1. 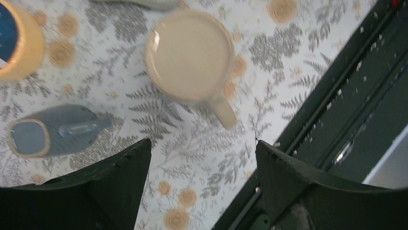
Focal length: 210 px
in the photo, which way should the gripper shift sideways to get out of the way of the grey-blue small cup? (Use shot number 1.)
Right.

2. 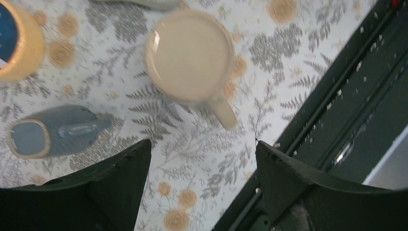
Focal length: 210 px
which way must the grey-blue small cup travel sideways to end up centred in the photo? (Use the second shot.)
Right.

